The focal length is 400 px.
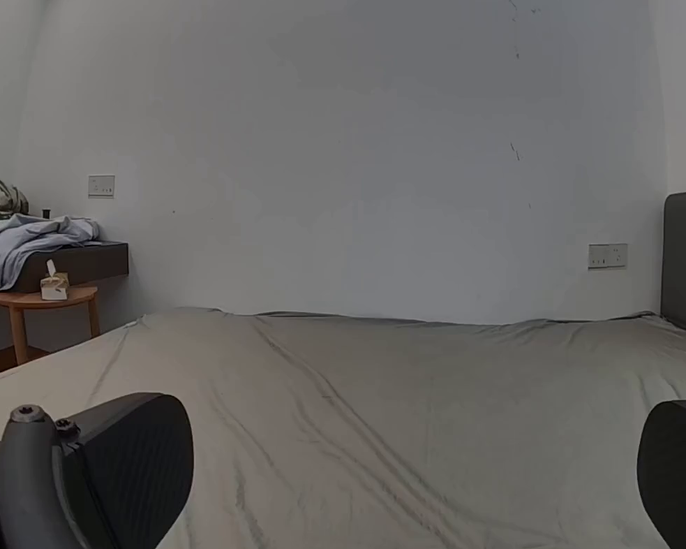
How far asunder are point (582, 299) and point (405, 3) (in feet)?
4.550

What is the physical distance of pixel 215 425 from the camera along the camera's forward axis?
73.6cm

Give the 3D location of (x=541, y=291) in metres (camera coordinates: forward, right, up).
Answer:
(1.386, 0.744, -0.085)

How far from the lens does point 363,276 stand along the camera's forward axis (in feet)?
4.918

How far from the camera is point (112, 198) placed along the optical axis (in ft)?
5.418

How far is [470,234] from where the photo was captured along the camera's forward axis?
1403 mm

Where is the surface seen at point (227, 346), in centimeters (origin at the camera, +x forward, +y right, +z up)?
(119.8, -35.4, -22.4)

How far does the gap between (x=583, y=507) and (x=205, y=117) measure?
171.2cm

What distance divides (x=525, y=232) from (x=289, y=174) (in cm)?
92.5

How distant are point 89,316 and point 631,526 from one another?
1.631 m

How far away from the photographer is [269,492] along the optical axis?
550 mm

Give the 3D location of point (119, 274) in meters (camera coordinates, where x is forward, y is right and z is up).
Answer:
(1.614, -0.987, -0.037)

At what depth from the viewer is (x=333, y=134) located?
1.439 metres

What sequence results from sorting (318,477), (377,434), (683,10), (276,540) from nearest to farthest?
(276,540) < (318,477) < (377,434) < (683,10)

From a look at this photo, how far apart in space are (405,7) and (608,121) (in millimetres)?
947

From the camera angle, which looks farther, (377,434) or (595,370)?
(595,370)

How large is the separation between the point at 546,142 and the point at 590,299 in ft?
2.124

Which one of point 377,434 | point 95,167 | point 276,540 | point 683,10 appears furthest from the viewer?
point 95,167

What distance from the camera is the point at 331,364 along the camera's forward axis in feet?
3.526

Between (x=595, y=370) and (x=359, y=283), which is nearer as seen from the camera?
(x=595, y=370)

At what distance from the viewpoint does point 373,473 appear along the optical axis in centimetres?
59.6

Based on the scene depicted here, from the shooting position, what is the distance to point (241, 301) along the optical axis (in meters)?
1.604

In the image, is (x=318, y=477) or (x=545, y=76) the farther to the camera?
(x=545, y=76)
